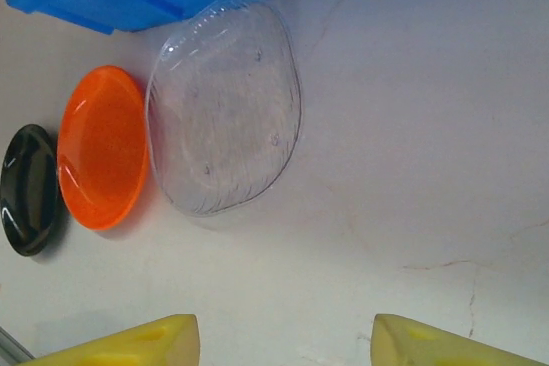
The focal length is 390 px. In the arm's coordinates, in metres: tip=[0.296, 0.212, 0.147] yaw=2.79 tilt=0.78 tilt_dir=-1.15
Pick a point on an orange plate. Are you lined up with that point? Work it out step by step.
Orange plate: at (103, 147)
Going straight down, the gripper lands at: (431, 272)
Gap right in the image ≈ -0.297 m
Gap up in the image ≈ 0.093 m
Image right, in the arm's axes = (cos(yaw), sin(yaw)) = (cos(2.79), sin(2.79)) = (-0.939, 0.344)
Image up, in the arm's axes = (-sin(yaw), cos(yaw)) = (-0.344, -0.939)
Move = gap right × image right + gap up × image up = -0.297 × (-0.939, 0.344) + 0.093 × (-0.344, -0.939) = (0.247, -0.189) m
New position = tip + move = (0.296, 0.212) + (0.247, -0.189) = (0.543, 0.023) m
Distance to move = √(0.247² + (-0.189)²) = 0.311 m
Lined up (within 0.02 m)? 0.311 ≥ 0.02, so no
